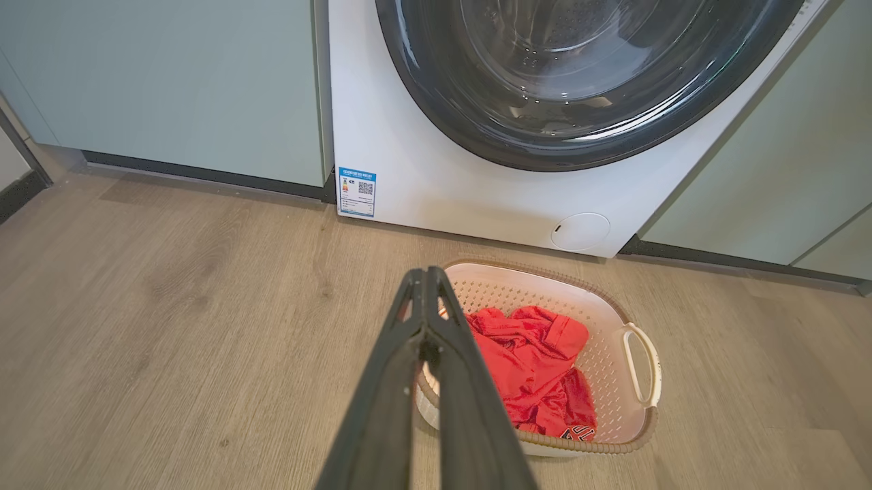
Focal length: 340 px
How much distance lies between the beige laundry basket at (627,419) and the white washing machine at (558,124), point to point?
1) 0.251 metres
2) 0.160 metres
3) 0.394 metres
3
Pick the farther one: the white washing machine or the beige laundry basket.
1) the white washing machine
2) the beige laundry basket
1
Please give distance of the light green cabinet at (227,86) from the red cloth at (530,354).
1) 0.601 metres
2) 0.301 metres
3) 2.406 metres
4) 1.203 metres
1
